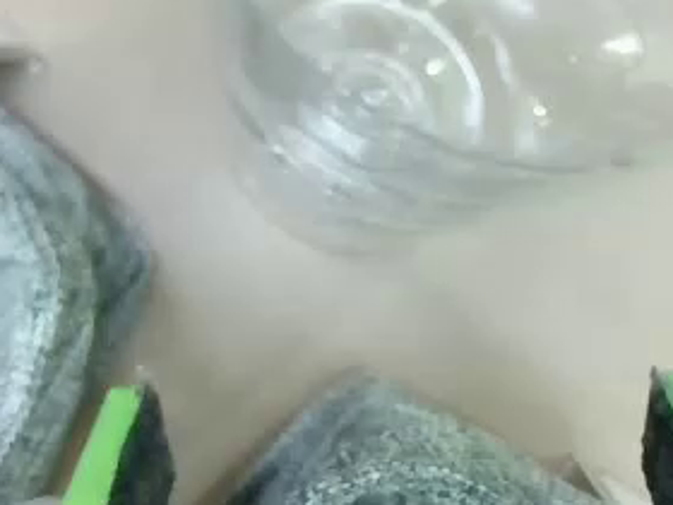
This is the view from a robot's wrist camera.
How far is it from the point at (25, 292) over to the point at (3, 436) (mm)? 27 millimetres
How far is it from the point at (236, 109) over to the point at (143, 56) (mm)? 32 millimetres
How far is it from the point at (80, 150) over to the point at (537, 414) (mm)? 156 millimetres
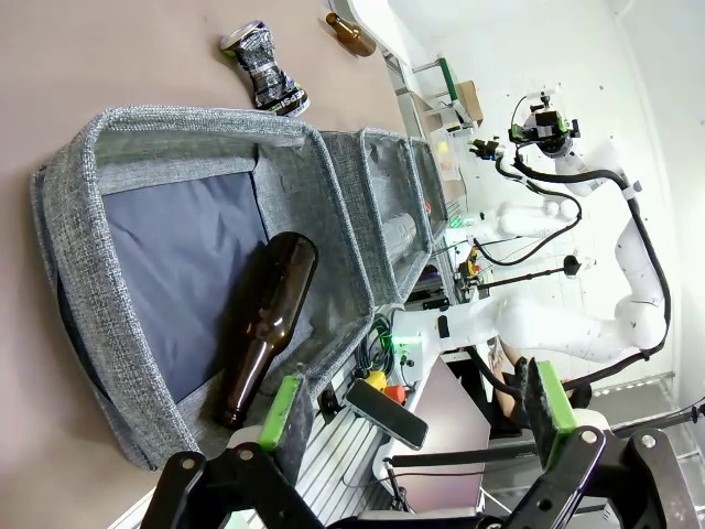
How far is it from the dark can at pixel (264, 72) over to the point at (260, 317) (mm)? 278 millimetres
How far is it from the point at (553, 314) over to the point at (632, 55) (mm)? 3489 millimetres
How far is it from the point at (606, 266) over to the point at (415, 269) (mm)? 3702 millimetres
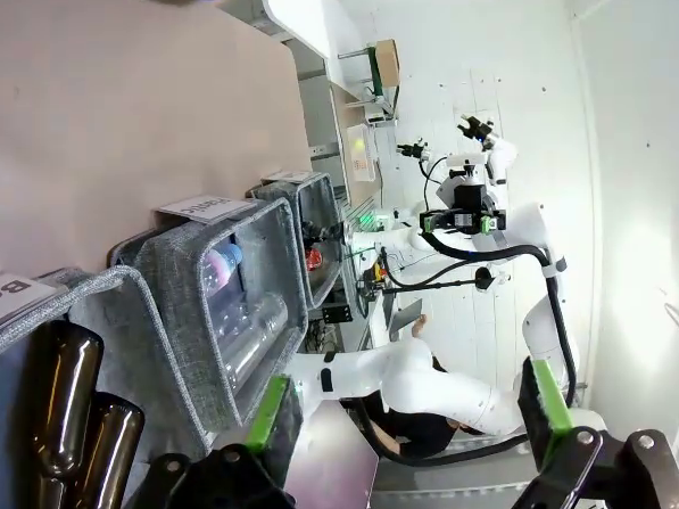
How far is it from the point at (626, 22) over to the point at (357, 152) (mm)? 2325 millimetres
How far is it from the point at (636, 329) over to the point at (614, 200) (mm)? 1146 millimetres
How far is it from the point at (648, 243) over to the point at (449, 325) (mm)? 2128 millimetres
